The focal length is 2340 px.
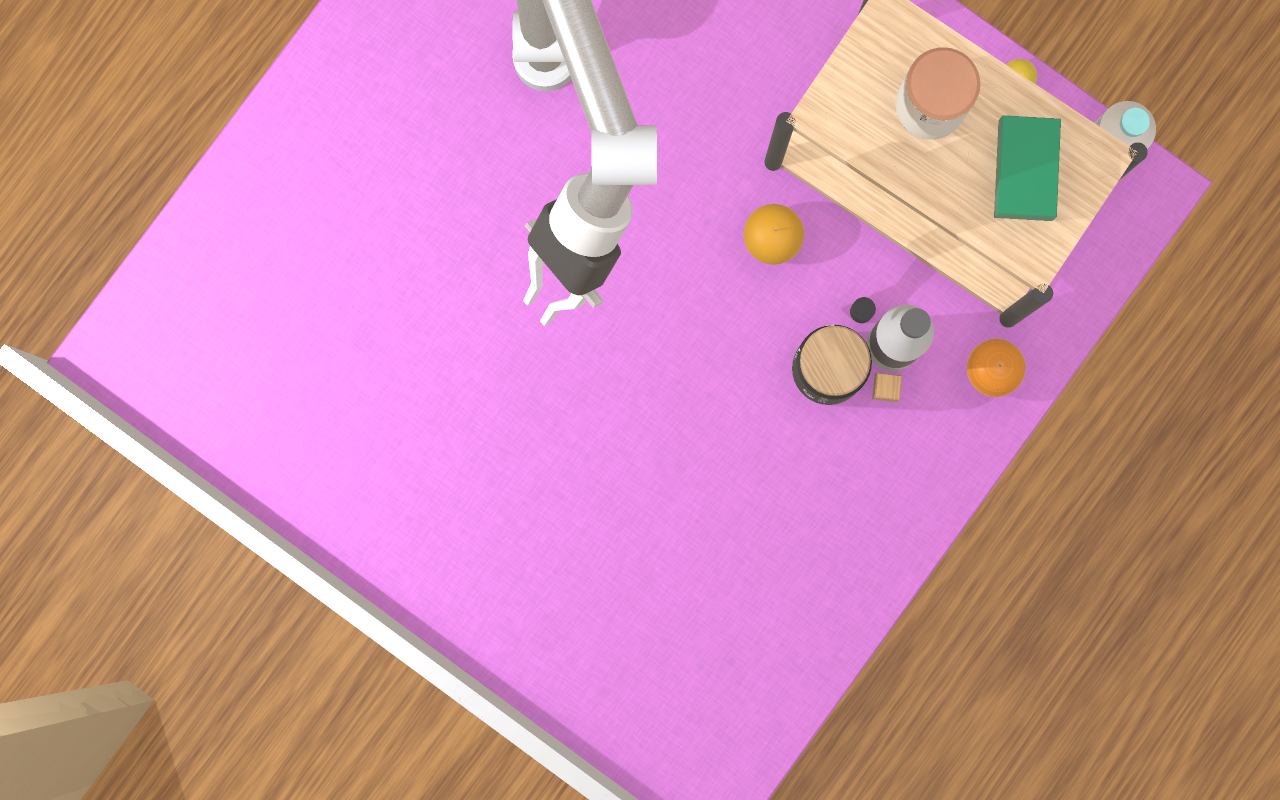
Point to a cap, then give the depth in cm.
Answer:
[862, 310], 263.5 cm

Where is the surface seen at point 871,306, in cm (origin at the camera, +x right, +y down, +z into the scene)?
(26.1, -10.5, 263.6)

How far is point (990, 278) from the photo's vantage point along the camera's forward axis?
8.696ft

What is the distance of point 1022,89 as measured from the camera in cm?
244.7

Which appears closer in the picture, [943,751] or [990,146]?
[990,146]

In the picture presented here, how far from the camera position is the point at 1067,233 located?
2435mm

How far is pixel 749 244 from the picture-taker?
103.36 inches

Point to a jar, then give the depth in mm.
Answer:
(831, 364), 2556 mm

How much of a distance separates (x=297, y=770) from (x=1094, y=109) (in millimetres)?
1413

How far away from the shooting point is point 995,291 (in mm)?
2649

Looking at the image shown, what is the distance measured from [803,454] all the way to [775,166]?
0.328 metres

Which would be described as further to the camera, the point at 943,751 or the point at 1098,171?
the point at 943,751

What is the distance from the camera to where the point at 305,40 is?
2690 millimetres

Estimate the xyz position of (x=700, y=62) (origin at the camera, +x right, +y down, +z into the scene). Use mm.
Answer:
(70, -388, 2688)

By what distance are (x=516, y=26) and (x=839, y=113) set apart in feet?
1.222

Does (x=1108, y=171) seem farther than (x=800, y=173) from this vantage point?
No

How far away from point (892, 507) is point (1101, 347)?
0.748 m

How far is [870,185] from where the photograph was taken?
265.9cm

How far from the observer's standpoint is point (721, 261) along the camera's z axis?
2.669m
